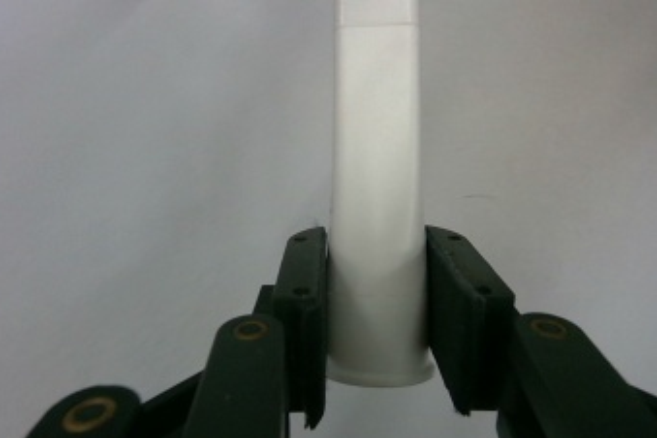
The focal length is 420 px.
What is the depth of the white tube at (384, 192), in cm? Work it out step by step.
Actual span ≈ 1.6 cm
Endpoints: (334, 192), (419, 192)
Span in pixels = 419 - 334 = 85 px
Depth = focal length * actual span / span in pixels = 420 * 1.6 / 85 = 7.9 cm
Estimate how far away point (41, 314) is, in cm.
14.1
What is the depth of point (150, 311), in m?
0.148
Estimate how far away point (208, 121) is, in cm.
16.3
